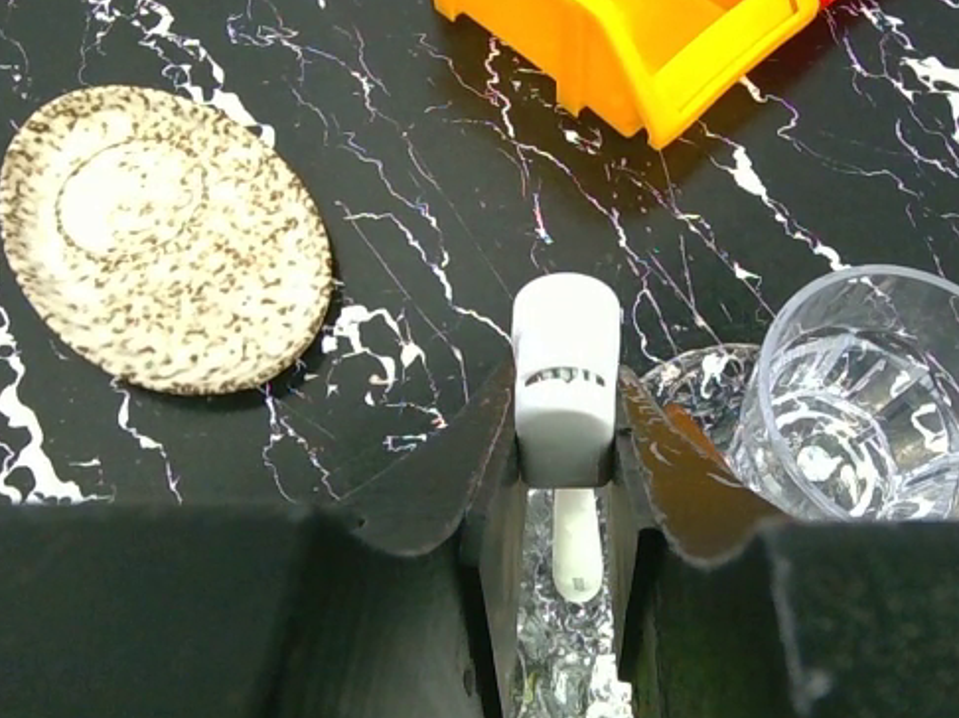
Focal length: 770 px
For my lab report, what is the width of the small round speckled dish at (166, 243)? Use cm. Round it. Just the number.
12
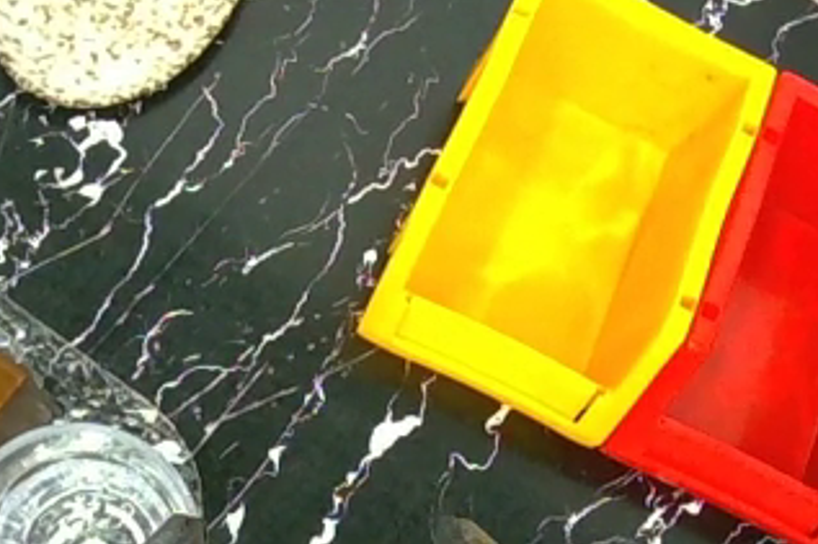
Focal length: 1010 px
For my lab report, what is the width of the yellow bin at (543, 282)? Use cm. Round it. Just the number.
12
